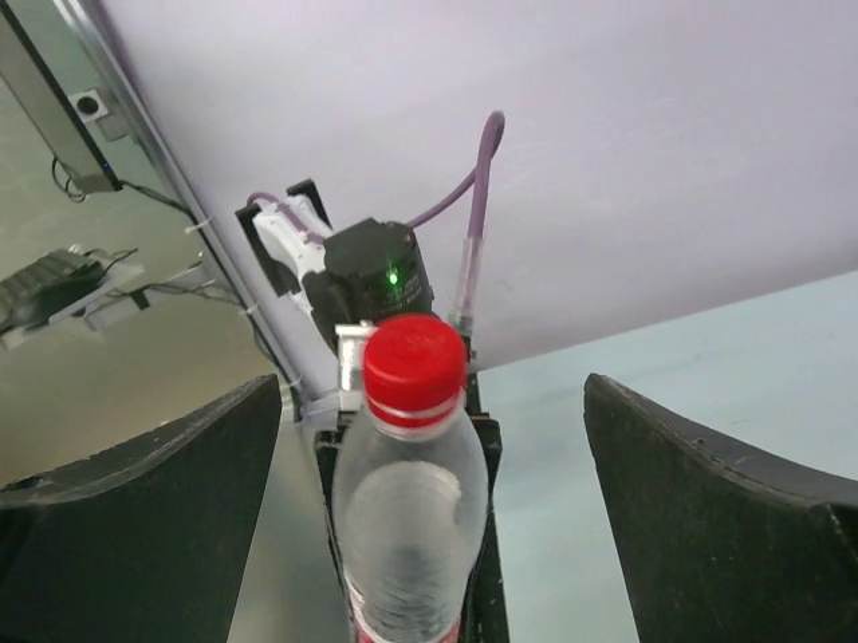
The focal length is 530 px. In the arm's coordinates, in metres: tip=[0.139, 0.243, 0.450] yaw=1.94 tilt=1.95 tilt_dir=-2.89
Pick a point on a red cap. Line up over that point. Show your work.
Red cap: at (416, 358)
Going straight down, the gripper lands at: (430, 383)
Error right in the image ~ -0.002 m
Error up in the image ~ 0.007 m
Image right, in the arm's axes = (cos(yaw), sin(yaw)) = (cos(1.94), sin(1.94)) = (-0.361, 0.933)
Image up, in the arm's axes = (-sin(yaw), cos(yaw)) = (-0.933, -0.361)
Move = error right * image right + error up * image up = -0.002 * (-0.361, 0.933) + 0.007 * (-0.933, -0.361) = (-0.006, -0.004) m
New position = tip + move = (0.139, 0.243) + (-0.006, -0.004) = (0.133, 0.239) m
Distance to move = sqrt((-0.006)**2 + (-0.004)**2) = 0.007 m
Lined up before the move (within 0.02 m)? 0.007 < 0.02, so yes
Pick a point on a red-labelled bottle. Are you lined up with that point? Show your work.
Red-labelled bottle: at (409, 476)
Going straight down, the gripper lands at: (430, 383)
Error right in the image ~ -0.020 m
Error up in the image ~ 0.008 m, after correcting for the viewing angle (in raw pixels, the point is below the landing spot)
Image right, in the arm's axes = (cos(yaw), sin(yaw)) = (cos(1.94), sin(1.94)) = (-0.361, 0.933)
Image up, in the arm's axes = (-sin(yaw), cos(yaw)) = (-0.933, -0.361)
Move = error right * image right + error up * image up = -0.020 * (-0.361, 0.933) + 0.008 * (-0.933, -0.361) = (0.000, -0.022) m
New position = tip + move = (0.139, 0.243) + (0.000, -0.022) = (0.139, 0.221) m
Distance to move = sqrt(0.000**2 + (-0.022)**2) = 0.022 m
Lined up (within 0.02 m)? 0.022 >= 0.02, so no
